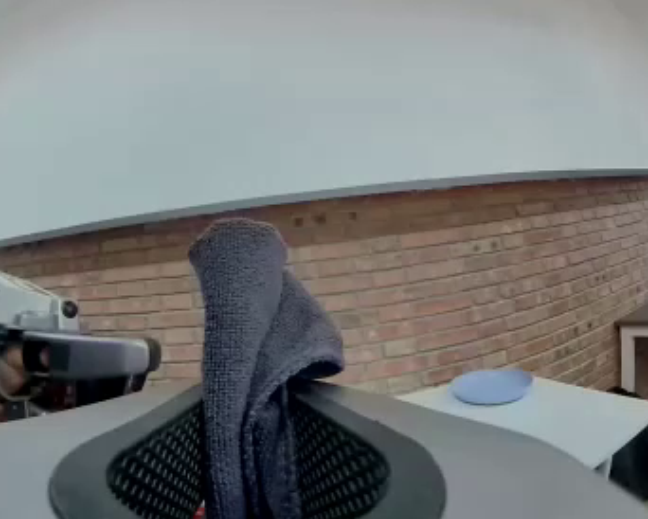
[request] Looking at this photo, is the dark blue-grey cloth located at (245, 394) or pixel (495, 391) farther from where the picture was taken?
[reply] That would be pixel (495, 391).
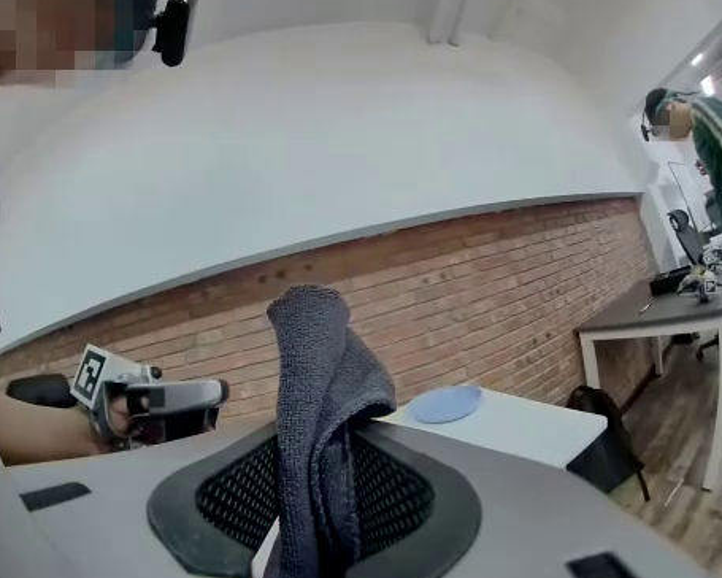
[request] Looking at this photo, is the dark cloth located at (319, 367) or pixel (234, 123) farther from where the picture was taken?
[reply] That would be pixel (234, 123).
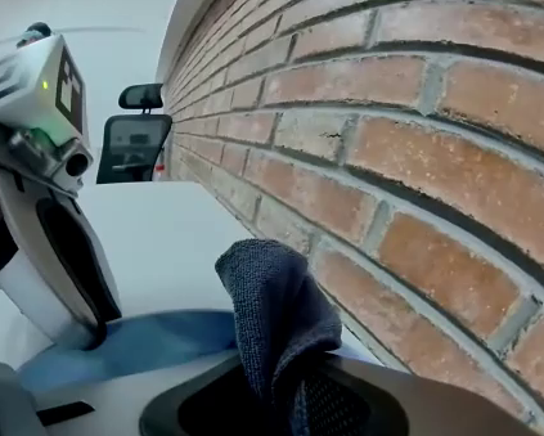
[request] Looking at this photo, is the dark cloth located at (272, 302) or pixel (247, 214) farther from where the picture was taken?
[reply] That would be pixel (247, 214).
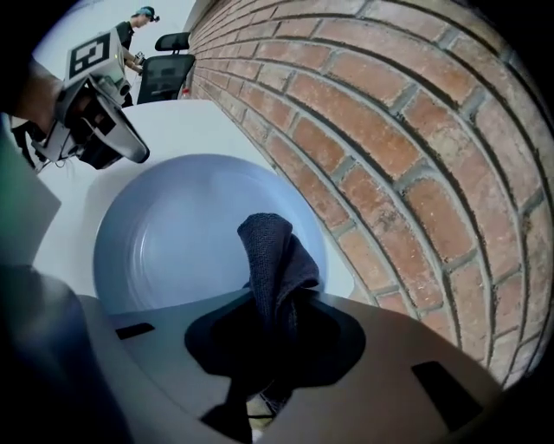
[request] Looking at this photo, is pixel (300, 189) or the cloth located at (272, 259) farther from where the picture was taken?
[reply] That would be pixel (300, 189).
